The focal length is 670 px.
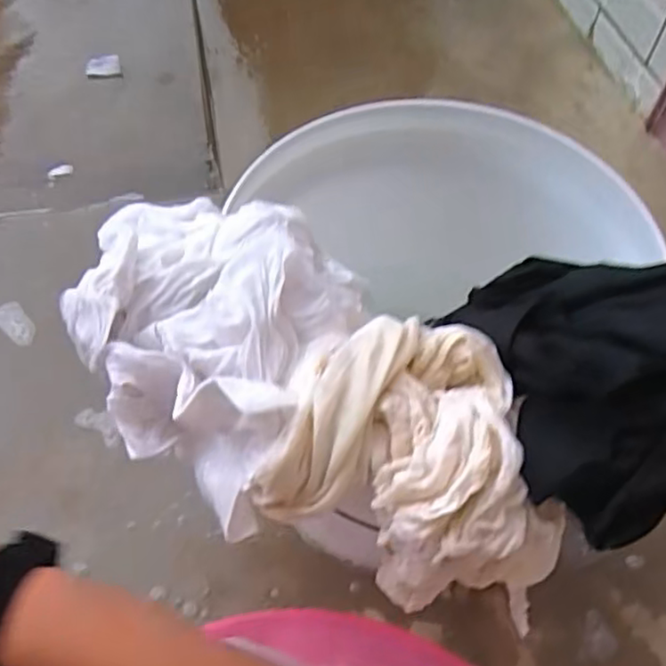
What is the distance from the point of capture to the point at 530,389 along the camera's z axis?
0.283 m

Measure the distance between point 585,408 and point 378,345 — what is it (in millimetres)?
87

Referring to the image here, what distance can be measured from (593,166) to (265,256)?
0.245 m

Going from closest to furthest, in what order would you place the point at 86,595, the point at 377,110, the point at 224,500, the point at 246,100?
1. the point at 86,595
2. the point at 224,500
3. the point at 377,110
4. the point at 246,100

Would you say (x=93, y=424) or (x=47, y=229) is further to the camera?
(x=47, y=229)

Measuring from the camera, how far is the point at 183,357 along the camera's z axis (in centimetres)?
29.4

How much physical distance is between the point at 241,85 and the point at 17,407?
20.41 inches

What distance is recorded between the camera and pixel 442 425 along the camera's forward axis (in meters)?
0.275

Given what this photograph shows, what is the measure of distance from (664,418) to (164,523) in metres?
0.409

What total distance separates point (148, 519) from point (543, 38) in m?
0.869

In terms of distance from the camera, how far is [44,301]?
0.662m

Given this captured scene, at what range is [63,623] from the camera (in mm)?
259

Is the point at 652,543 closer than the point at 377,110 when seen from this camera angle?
No

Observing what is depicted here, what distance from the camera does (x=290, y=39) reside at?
1158 millimetres

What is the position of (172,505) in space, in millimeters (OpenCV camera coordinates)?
(-133, 143, 556)

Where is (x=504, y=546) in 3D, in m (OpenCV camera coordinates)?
(0.069, 0.085, 0.269)

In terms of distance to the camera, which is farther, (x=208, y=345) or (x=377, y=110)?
(x=377, y=110)

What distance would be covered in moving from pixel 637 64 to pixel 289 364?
77.7 centimetres

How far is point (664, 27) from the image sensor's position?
78.4 cm

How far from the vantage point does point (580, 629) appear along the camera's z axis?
1.665ft

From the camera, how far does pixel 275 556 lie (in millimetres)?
541

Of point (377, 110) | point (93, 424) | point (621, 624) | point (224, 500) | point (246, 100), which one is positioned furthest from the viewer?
point (246, 100)

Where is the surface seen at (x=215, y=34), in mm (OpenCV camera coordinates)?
(-164, -418, 939)
